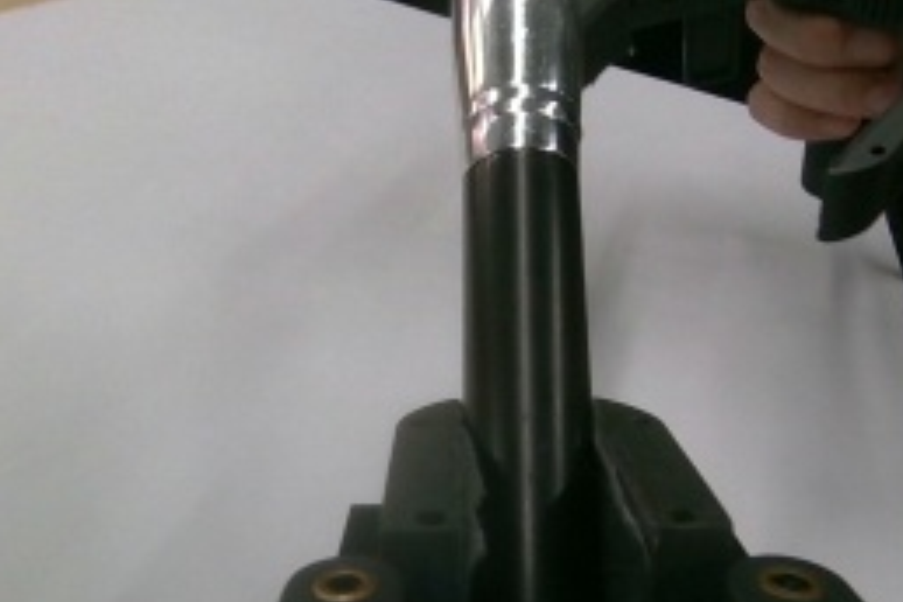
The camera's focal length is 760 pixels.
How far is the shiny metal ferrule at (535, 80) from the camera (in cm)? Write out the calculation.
True size ≈ 1.4 cm
Edges: (460, 80), (579, 80)
Size in the image = 579 - 460 = 119 px
Distance = focal length × true size / size in the image = 760 × 1.4 / 119 = 8.9 cm
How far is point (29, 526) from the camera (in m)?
0.187
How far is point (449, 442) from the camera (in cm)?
9.3
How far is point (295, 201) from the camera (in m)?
0.323
